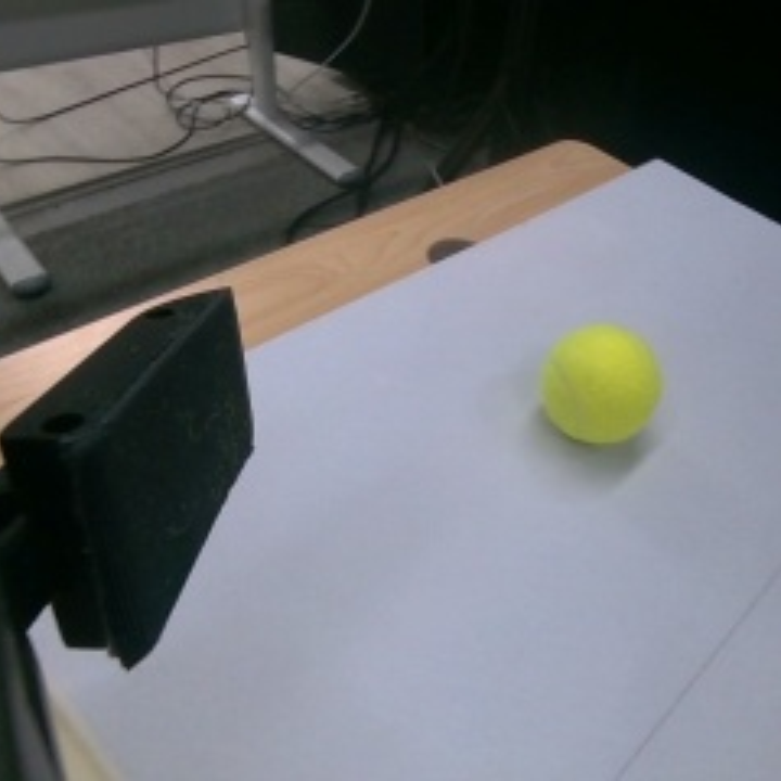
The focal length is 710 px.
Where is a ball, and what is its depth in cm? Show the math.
Position in the image: (600, 382)
Opposite edges: (541, 383), (662, 383)
Apparent size = 662 − 541 = 121 px
Actual size ≈ 6.5 cm
Distance from the camera = focal length × actual size / apparent size = 710 × 6.5 / 121 = 38.1 cm
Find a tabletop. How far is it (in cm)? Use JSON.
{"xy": [479, 619], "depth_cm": 32.4}
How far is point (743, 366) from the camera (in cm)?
48.2
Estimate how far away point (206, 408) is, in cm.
9.0
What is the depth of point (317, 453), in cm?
37.8
